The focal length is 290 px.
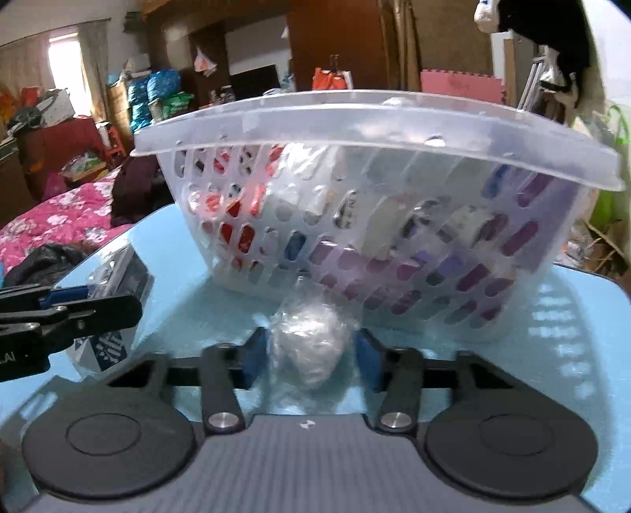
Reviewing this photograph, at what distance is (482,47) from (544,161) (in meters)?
2.811

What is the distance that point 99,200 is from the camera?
1.232m

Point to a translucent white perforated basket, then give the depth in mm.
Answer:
(355, 118), 95 mm

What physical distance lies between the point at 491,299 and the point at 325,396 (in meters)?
0.103

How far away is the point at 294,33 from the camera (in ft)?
6.170

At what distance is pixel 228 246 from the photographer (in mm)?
185

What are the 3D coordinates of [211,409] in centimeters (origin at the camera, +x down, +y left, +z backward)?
(3.4, 2.3, -6.0)

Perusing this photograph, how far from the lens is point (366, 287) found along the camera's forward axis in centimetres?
16.4

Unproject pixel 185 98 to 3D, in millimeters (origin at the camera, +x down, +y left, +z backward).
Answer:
(-1729, 1316, -2522)

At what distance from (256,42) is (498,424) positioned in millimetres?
3484

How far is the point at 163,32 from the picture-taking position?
88.43 inches

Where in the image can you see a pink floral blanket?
(51,228)

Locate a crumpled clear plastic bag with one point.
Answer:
[311, 335]

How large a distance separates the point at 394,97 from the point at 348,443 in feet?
0.900

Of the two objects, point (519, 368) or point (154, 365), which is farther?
point (519, 368)

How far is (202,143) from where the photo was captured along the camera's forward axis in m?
0.124

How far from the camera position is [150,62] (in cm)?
254.3

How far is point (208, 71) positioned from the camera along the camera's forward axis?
252.6 centimetres

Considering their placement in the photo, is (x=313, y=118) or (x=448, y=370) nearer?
(x=448, y=370)

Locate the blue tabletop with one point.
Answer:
(583,355)

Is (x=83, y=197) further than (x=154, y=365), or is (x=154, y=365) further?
(x=83, y=197)
